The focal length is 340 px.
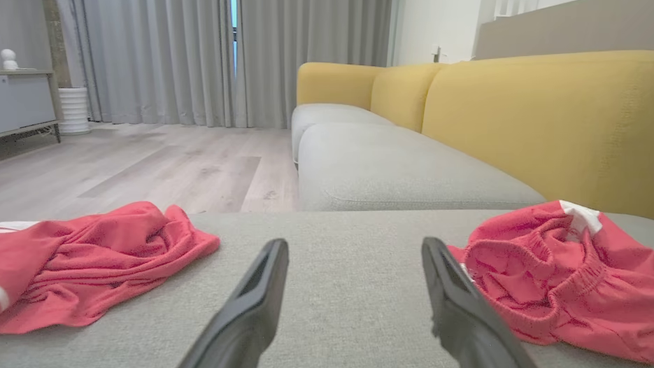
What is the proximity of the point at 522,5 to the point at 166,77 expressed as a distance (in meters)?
3.22

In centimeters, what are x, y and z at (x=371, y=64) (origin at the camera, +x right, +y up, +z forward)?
(47.9, 127.5, 377.0)

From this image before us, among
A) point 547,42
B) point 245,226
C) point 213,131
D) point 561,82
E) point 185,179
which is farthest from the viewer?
point 213,131

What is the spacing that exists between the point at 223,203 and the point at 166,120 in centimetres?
258.0

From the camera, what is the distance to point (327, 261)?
345mm

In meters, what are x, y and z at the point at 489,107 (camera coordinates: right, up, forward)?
(0.551, 0.259, 1.143)

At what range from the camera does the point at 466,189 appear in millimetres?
745

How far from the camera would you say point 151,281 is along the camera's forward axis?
0.29m

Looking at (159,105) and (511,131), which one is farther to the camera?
(159,105)

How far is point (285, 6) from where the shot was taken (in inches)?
140.75

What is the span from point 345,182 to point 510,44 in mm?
1311

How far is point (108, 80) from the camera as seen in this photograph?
11.811ft

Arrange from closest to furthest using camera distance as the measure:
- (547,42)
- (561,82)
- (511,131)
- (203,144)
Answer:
(561,82), (511,131), (547,42), (203,144)

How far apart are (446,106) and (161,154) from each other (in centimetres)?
190.8

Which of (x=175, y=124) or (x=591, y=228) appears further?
(x=175, y=124)

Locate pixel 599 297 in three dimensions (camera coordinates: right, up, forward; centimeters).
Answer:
(20.3, -8.3, 22.7)

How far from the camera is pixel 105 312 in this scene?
268mm

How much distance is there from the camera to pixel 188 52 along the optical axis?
3.57 m

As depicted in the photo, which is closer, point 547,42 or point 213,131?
point 547,42

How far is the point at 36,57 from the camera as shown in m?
2.88

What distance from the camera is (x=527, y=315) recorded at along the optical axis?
0.23m

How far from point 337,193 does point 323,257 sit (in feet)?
1.24

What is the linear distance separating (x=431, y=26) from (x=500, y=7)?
0.73 metres
